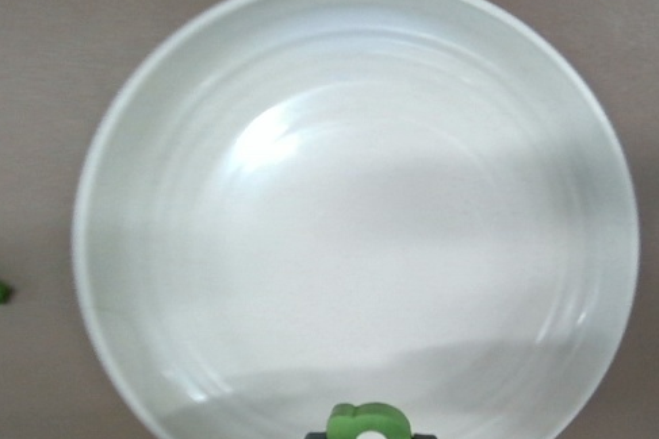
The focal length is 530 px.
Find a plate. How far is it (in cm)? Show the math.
Pixel: (355, 196)
Edges: (73, 231), (636, 228)
Size in the image = √((636 - 73)² + (231 - 228)²) = 563 px
Actual size ≈ 19.4 cm
Distance from the camera = focal length · actual size / size in the image = 530 · 19.4 / 563 = 18.3 cm
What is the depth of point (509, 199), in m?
0.20
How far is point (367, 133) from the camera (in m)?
0.19
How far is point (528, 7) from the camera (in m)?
0.19
